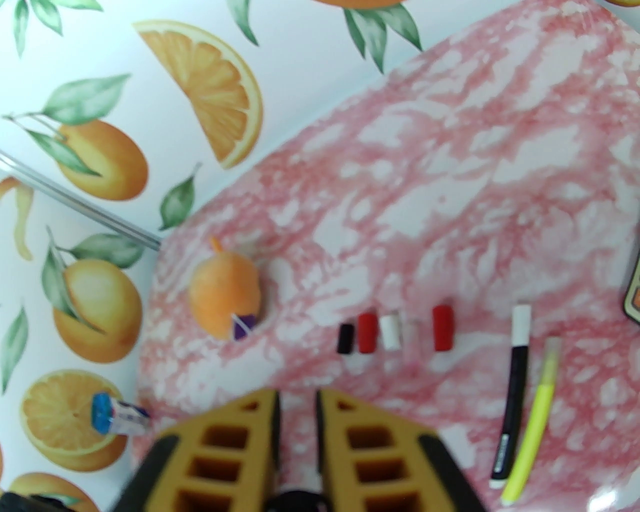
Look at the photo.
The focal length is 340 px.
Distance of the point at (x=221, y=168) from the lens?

The point at (x=221, y=168) sits about 27 in away.

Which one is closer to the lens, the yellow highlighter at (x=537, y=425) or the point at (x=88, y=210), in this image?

The yellow highlighter at (x=537, y=425) is nearer.

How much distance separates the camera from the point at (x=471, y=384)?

Roughly 9 in from the viewpoint.

